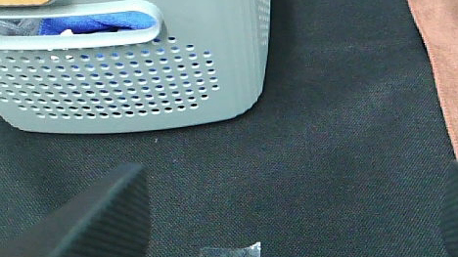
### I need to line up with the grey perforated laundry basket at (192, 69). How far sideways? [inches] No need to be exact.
About 3 in to the left.

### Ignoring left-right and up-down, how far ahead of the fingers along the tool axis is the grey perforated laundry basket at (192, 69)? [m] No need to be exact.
Around 0.23 m to go.

